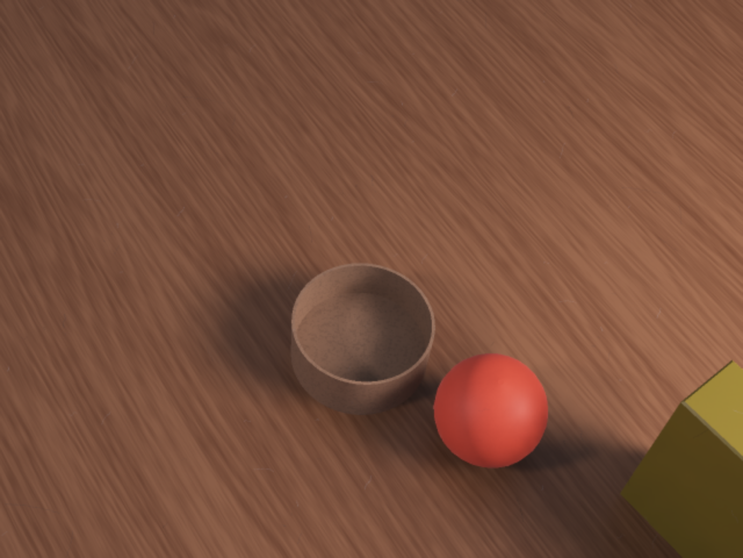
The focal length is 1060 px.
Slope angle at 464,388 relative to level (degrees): 36
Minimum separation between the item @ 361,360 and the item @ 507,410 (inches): 0.4
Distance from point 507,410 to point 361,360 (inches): 2.8
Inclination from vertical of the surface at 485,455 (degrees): 9
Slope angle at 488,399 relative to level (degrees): 22
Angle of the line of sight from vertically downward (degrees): 35
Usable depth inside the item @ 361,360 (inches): 0.8
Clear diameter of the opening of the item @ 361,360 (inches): 2.1
